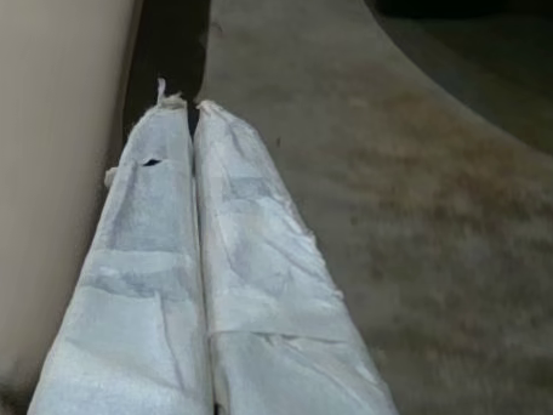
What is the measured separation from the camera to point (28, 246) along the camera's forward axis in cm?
38.6

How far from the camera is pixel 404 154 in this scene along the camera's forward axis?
3.841 feet

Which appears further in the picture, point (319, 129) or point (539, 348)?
point (319, 129)

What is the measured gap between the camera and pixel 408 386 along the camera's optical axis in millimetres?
907

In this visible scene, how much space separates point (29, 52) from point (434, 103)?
0.882 m

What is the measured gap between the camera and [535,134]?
1271 mm

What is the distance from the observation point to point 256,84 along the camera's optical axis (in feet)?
3.969

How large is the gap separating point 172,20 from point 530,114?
57.9 centimetres

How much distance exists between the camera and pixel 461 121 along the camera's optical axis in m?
1.252

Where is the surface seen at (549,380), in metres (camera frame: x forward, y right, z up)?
(0.961, 0.295, -0.191)

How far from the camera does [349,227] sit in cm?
105.0

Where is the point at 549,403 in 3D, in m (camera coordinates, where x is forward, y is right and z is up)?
(0.938, 0.287, -0.211)

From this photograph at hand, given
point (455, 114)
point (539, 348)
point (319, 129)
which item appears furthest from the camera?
point (455, 114)

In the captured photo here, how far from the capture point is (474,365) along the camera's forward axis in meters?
0.948

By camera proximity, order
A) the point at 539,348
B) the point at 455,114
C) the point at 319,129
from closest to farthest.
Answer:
the point at 539,348, the point at 319,129, the point at 455,114

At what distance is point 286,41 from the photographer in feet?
4.288

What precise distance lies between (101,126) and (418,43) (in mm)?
994

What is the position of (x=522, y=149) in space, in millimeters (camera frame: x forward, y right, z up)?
(1236, 347, 87)

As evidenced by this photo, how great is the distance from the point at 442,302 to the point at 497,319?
0.066 m

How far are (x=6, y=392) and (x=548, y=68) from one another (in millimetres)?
1241

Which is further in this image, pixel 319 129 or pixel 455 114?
pixel 455 114

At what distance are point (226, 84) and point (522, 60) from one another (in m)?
0.526
